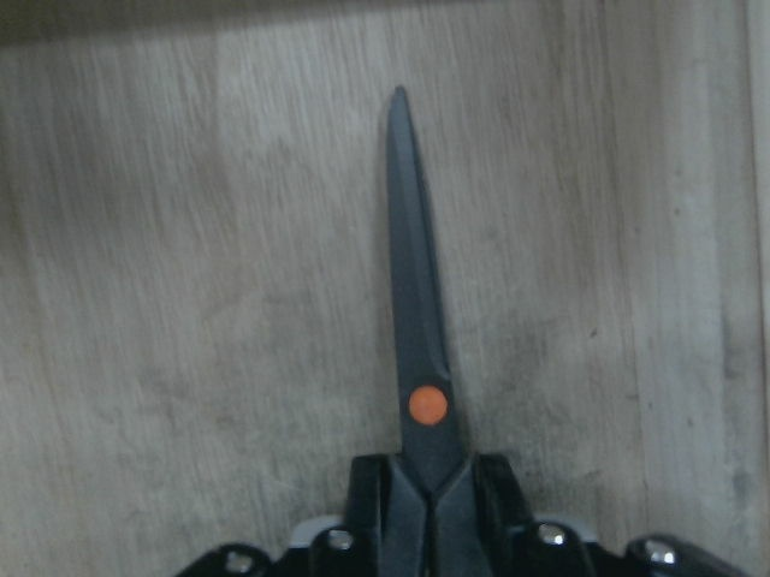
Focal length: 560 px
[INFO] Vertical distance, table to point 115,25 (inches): 0.0
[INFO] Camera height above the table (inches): 5.7
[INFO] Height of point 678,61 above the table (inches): 1.0
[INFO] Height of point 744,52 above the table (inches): 1.3
